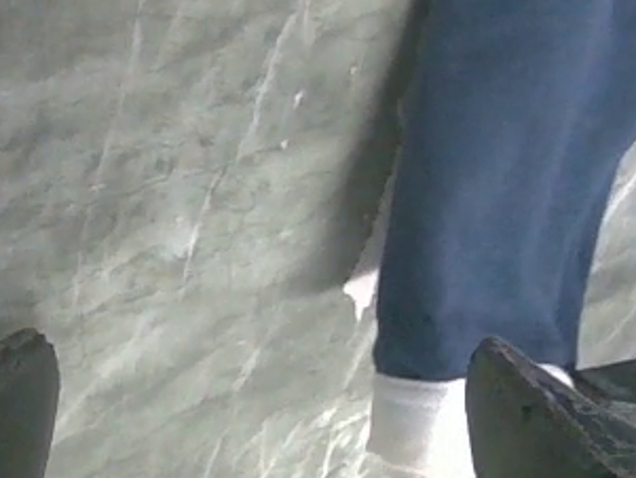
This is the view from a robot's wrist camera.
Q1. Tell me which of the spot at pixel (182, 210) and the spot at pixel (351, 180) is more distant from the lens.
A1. the spot at pixel (351, 180)

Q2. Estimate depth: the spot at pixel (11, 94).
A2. 13.3 centimeters

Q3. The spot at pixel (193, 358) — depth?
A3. 18.7 centimeters

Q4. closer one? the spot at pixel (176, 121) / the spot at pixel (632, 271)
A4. the spot at pixel (176, 121)

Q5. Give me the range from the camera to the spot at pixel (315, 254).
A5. 19.6 centimeters

